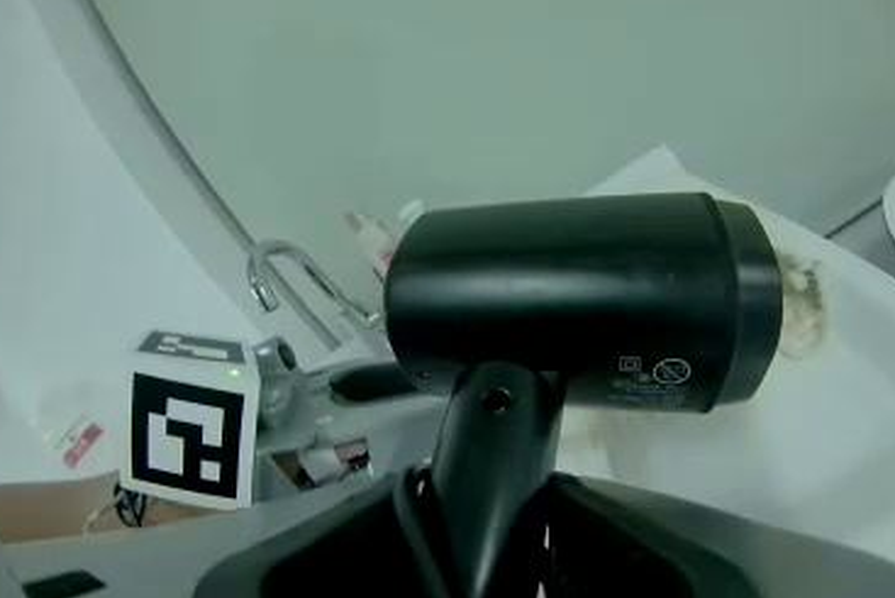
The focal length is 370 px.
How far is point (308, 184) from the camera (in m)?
0.68
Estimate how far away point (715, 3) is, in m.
0.45
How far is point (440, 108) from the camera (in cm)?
59.5
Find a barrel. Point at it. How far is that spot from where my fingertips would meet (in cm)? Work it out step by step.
Where the fingertips would meet: at (451, 463), depth: about 10.7 cm
Barrel: at (581, 299), depth: about 10.2 cm
Ahead = object depth - fingertip depth = 10.2 - 10.7 = -0.5 cm
Right of the fingertips: about 3.7 cm
Down from the fingertips: about -5.0 cm
Distance = sqrt(ahead^2 + right^2 + down^2) = sqrt((-0.5)^2 + 3.7^2 + (-5.0)^2) = 6.2 cm
